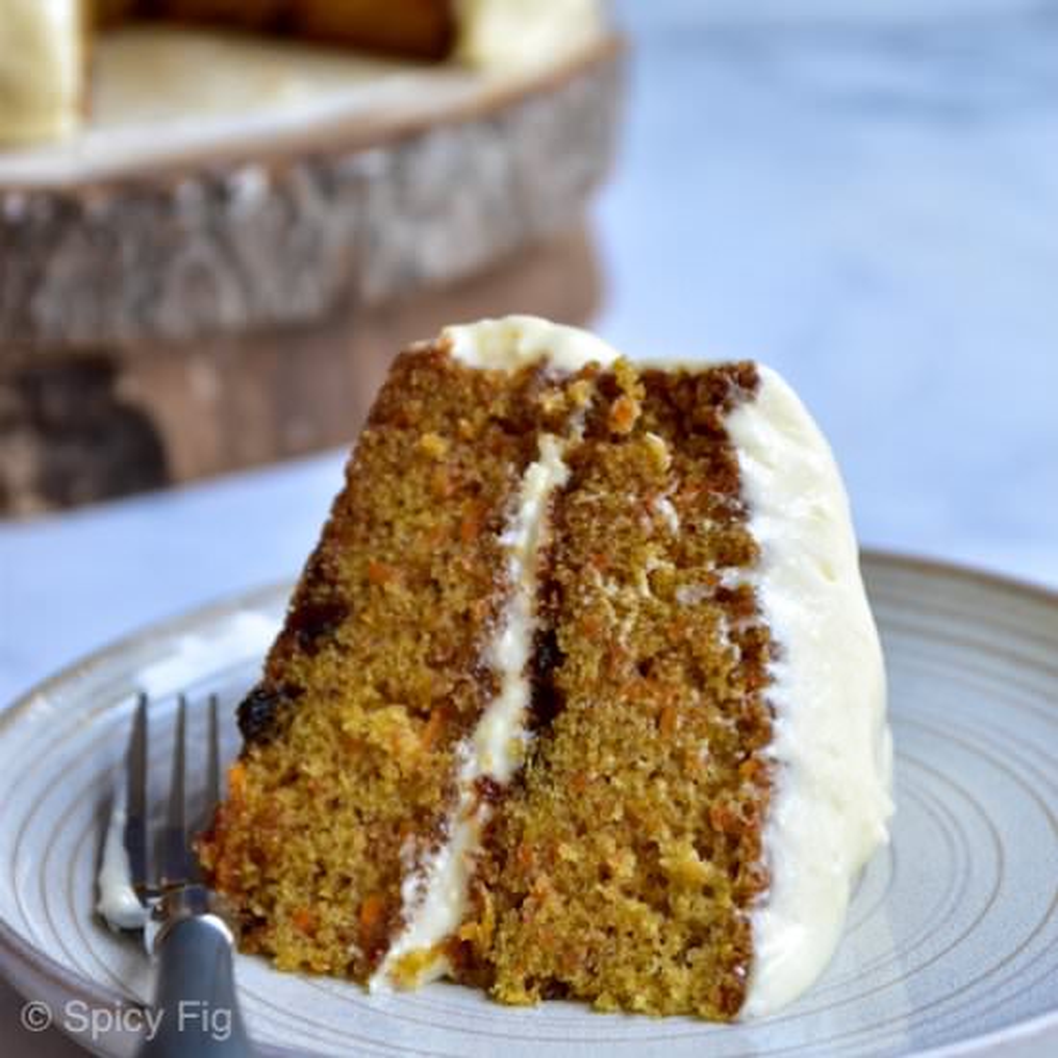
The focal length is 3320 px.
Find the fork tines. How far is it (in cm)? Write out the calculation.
Pixel: (176, 808)
Opposite edges: (152, 895), (181, 695)
Span in the image = √((181 - 152)² + (895 - 695)²) = 202 px
Real span ≈ 3.1 cm
Depth = focal length × real span / span in the image = 3320 × 3.1 / 202 = 51.0 cm
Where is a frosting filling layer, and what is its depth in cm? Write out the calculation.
Pixel: (483, 747)
Opposite edges: (410, 985), (560, 439)
Span in the image = √((560 - 410)² + (985 - 439)²) = 566 px
Real span ≈ 8.5 cm
Depth = focal length × real span / span in the image = 3320 × 8.5 / 566 = 49.9 cm
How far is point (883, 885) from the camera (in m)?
0.505
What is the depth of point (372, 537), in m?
0.511
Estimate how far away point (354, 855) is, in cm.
50.2
